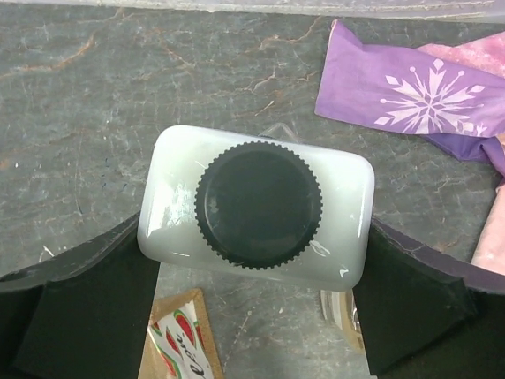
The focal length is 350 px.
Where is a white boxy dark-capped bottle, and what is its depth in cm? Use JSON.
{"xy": [237, 203], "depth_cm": 10.1}
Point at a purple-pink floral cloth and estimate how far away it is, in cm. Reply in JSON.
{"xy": [468, 95], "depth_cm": 42.3}
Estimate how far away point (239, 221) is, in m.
0.10
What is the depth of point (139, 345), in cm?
11.3
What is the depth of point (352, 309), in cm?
25.9
